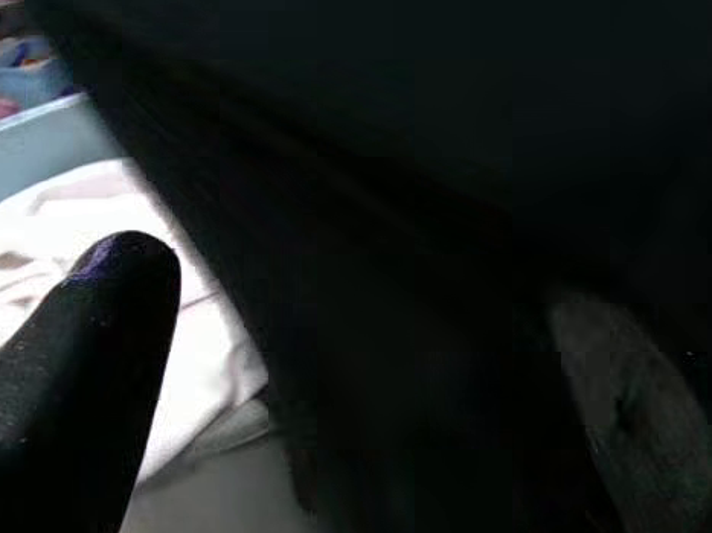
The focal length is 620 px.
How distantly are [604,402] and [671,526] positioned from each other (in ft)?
0.05

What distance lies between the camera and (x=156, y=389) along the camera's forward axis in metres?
0.09

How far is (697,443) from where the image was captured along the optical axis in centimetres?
7.0

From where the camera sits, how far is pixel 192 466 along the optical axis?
337 mm

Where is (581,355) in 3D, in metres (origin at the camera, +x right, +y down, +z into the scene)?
(0.030, 0.012, 0.086)

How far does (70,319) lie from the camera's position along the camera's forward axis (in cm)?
7.0

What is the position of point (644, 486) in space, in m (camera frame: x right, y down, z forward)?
(0.033, 0.025, 0.075)

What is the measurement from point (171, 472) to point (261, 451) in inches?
2.03

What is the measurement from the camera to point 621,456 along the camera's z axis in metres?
0.08

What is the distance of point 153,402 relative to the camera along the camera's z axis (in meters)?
0.09

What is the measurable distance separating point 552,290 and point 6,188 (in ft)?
1.80

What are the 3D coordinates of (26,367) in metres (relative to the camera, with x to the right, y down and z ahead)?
(-0.034, 0.010, 0.063)

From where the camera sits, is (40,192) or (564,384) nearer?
(564,384)

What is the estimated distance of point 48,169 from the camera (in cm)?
53.7

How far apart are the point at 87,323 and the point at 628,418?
0.216 feet

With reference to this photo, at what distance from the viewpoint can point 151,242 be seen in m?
0.09

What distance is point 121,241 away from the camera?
0.09m

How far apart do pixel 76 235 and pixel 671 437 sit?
0.47 metres

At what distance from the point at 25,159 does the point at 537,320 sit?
543mm
